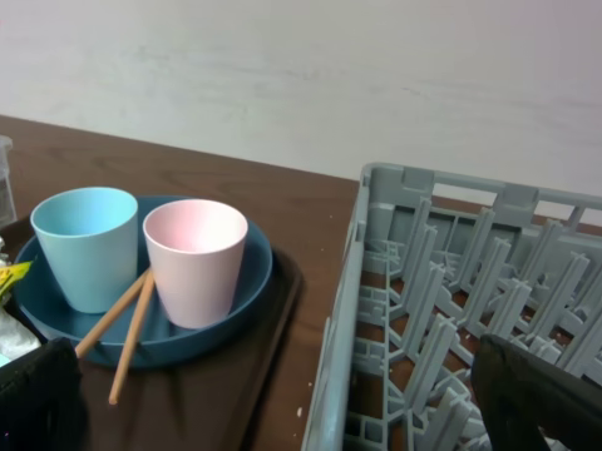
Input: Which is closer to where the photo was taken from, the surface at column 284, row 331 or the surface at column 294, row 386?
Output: the surface at column 294, row 386
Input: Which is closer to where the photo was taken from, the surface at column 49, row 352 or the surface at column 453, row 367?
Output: the surface at column 49, row 352
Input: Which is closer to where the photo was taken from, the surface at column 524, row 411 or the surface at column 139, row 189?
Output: the surface at column 524, row 411
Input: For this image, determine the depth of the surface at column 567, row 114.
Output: 20.2 in
